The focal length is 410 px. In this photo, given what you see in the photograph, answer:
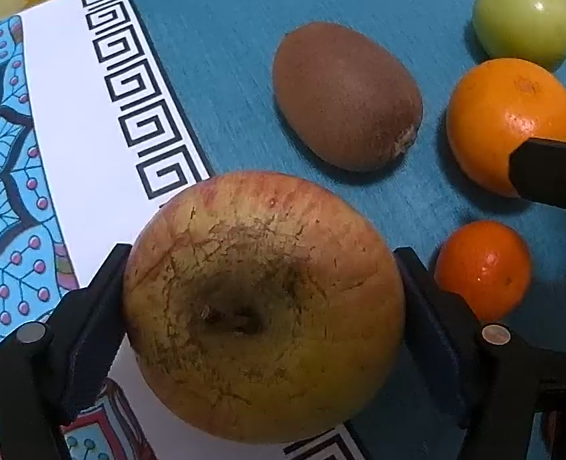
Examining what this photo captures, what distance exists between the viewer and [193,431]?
5.10 inches

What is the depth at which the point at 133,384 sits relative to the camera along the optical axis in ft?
0.43

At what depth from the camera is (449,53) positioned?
0.18 m

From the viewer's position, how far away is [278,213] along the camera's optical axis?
3.46 inches

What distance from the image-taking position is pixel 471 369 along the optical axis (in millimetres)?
73

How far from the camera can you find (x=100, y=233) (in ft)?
0.48

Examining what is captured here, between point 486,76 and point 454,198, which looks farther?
point 454,198

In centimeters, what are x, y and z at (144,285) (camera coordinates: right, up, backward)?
(-3.1, -1.3, -9.0)

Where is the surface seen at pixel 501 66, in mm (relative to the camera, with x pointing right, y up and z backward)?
(86, 59, -134)

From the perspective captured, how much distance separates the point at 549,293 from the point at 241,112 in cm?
15.6

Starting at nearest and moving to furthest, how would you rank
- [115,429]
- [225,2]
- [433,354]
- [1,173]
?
[433,354], [115,429], [1,173], [225,2]

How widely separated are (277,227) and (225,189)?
16 mm

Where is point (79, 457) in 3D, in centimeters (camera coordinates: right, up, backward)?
(-7.1, -8.8, -12.1)

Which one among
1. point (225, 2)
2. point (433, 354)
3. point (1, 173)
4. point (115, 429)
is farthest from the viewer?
point (225, 2)

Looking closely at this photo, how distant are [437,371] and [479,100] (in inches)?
3.90

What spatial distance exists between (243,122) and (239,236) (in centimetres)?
9.1

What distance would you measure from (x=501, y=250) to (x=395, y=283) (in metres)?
0.05

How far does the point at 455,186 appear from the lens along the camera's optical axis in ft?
0.53

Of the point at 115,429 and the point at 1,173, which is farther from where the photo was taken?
the point at 1,173

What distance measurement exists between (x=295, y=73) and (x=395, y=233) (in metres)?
0.07

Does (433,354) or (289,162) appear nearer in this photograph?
(433,354)

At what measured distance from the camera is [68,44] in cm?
17.0

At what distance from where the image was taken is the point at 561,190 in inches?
3.84
